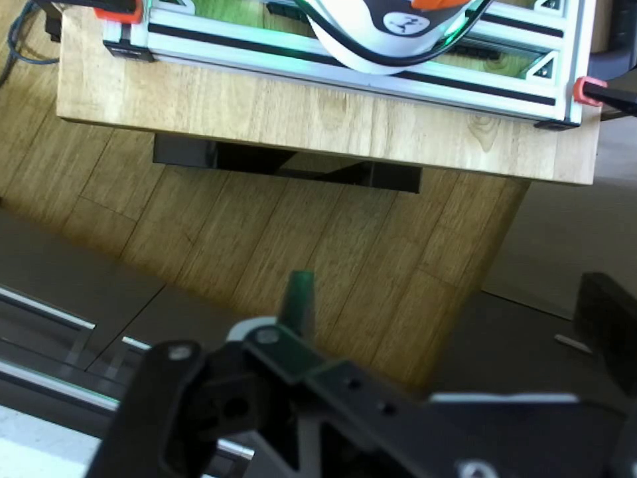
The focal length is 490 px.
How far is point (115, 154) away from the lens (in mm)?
1225

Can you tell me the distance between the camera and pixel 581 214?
3.367 feet

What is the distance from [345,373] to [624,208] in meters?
1.005

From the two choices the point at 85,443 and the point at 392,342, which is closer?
the point at 85,443

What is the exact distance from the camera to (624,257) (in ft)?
2.778

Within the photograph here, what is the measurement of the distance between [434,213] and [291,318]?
1274mm

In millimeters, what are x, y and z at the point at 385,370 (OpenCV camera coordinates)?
(188, 368, 1352)

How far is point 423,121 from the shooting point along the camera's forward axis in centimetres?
51.1

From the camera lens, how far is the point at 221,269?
127.3 centimetres

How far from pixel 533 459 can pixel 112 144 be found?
1290 millimetres

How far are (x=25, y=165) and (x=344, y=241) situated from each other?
0.790m

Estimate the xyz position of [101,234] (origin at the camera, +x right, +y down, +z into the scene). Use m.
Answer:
(-0.528, -0.012, 1.228)

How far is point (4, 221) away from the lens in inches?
39.28

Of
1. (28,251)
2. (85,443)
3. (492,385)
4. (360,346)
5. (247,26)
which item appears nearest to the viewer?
(85,443)

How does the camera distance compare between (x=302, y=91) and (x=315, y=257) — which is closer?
(x=302, y=91)

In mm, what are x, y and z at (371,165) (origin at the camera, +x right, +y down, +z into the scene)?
(139, -189, 1249)

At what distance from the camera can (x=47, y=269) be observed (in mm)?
742

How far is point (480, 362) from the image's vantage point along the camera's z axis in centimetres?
112.1

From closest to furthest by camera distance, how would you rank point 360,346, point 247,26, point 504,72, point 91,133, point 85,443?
1. point 85,443
2. point 247,26
3. point 504,72
4. point 91,133
5. point 360,346

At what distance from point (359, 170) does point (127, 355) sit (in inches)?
33.38

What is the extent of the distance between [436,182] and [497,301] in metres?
0.375

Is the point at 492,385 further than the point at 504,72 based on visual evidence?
Yes

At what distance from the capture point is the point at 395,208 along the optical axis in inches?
52.56
